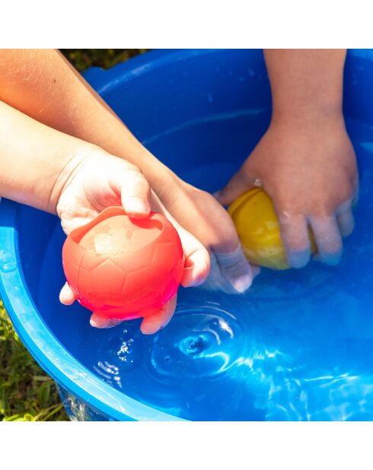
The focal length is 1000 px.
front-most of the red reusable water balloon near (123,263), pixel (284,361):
The red reusable water balloon near (123,263).
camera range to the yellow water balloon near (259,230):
616 millimetres.
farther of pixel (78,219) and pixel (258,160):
Pixel (258,160).
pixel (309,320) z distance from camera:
642 millimetres.
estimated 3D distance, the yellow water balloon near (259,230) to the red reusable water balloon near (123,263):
151 millimetres.
